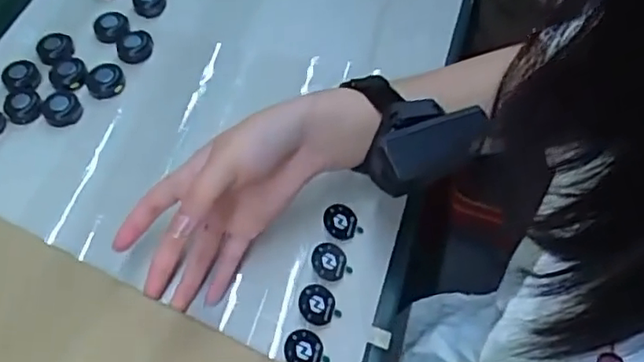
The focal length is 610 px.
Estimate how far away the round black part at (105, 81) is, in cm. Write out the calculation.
Opposite edges: (85, 81), (125, 81)
Actual size ~ 3.2 cm
Size in the image = 125 - 85 = 40 px
Distance = focal length * actual size / size in the image = 610 * 3.2 / 40 = 48.8 cm
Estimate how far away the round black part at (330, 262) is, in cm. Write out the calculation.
Opposite edges: (328, 242), (328, 281)
Actual size ~ 2.5 cm
Size in the image = 281 - 242 = 39 px
Distance = focal length * actual size / size in the image = 610 * 2.5 / 39 = 39.1 cm
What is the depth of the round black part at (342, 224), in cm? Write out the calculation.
Opposite edges: (331, 205), (351, 238)
Actual size ~ 2.6 cm
Size in the image = sqrt((351 - 331)**2 + (238 - 205)**2) = 39 px
Distance = focal length * actual size / size in the image = 610 * 2.6 / 39 = 40.7 cm
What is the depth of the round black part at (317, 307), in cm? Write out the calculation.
Opposite edges: (317, 284), (317, 326)
Actual size ~ 2.6 cm
Size in the image = 326 - 284 = 42 px
Distance = focal length * actual size / size in the image = 610 * 2.6 / 42 = 37.8 cm
